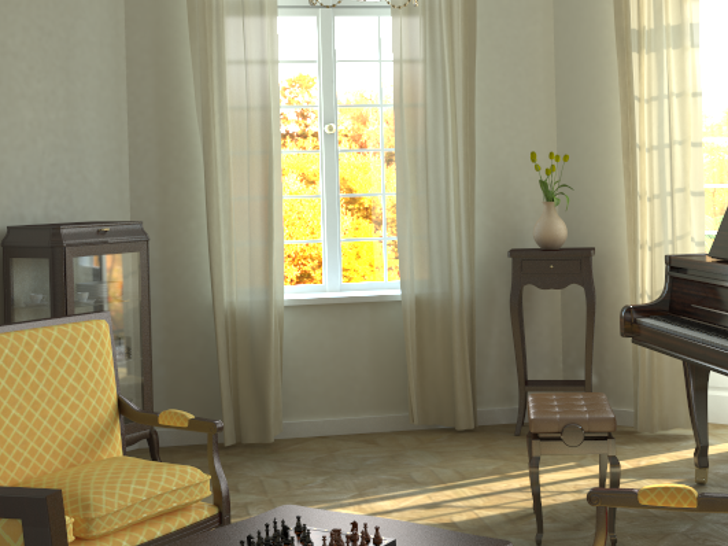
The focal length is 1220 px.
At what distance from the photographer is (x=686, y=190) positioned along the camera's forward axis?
7123 millimetres

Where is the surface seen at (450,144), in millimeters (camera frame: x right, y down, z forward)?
(532, -789, 7435)

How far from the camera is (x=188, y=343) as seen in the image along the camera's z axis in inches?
295

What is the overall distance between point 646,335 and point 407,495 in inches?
56.1

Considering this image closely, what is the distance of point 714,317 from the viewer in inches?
219

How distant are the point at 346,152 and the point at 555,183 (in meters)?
1.40

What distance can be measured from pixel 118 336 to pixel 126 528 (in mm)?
2519

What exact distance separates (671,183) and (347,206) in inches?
81.9

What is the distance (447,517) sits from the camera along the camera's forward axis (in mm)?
5724

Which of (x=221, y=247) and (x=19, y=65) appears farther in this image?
(x=221, y=247)

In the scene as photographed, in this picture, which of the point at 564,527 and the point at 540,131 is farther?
the point at 540,131

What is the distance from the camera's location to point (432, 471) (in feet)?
21.8

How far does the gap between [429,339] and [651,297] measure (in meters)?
1.39

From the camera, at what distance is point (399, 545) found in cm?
366

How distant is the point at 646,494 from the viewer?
333cm

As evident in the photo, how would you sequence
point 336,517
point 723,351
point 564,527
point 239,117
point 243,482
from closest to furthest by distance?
point 336,517
point 723,351
point 564,527
point 243,482
point 239,117

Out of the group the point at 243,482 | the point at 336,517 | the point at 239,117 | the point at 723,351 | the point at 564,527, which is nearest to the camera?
the point at 336,517

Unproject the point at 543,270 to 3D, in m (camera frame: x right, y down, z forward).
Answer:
(1.09, -0.01, 7.33)

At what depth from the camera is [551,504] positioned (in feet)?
19.3

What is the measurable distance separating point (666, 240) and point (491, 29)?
174 cm

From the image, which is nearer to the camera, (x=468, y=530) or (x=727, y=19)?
(x=468, y=530)

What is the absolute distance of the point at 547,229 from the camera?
7.36m

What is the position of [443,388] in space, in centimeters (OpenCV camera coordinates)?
(50, 72, 761)
